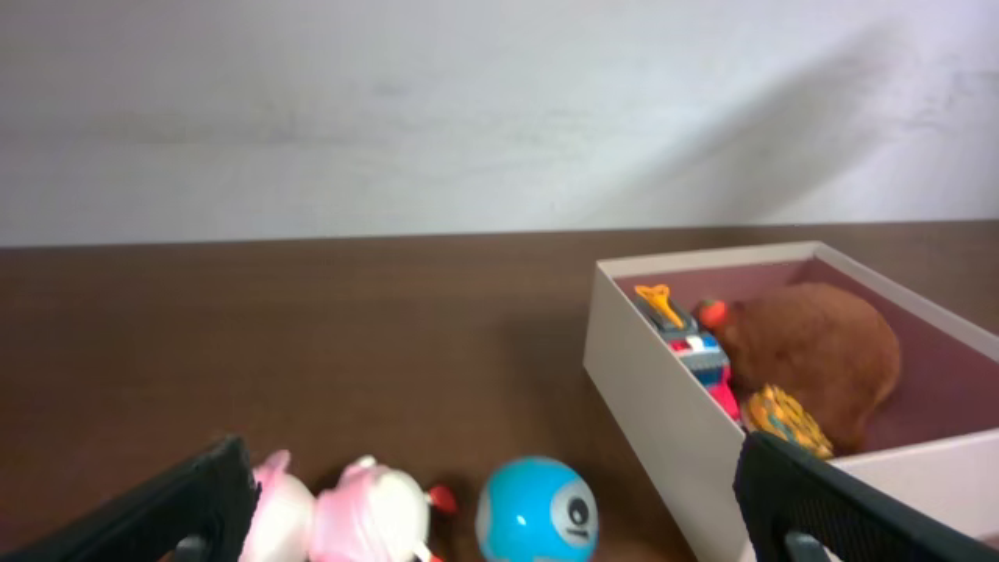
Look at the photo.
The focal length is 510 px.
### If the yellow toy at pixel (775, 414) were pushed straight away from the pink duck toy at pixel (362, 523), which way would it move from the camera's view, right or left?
right

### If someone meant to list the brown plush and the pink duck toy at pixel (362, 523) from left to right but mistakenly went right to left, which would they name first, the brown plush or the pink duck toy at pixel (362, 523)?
the brown plush

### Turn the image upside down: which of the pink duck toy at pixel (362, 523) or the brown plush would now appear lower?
the brown plush

